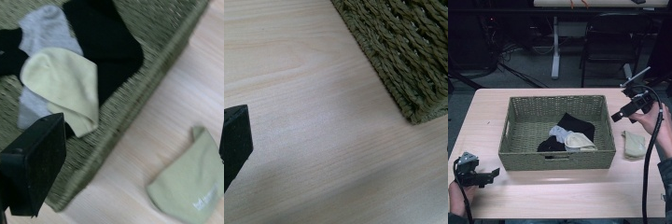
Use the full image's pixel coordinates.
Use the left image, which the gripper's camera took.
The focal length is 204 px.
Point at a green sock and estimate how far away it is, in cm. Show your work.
Position in the image: (193, 186)
Edge pixels: (174, 160), (217, 200)
Size in the image = sqrt((217 - 174)^2 + (200 - 160)^2) = 59 px
Physical size ≈ 7.7 cm
Depth = focal length * physical size / size in the image = 204 * 7.7 / 59 = 26.6 cm
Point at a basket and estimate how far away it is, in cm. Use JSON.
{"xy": [147, 88], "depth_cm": 18.1}
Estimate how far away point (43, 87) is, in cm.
26.2
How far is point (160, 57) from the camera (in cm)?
17.9
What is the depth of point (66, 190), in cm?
17.0
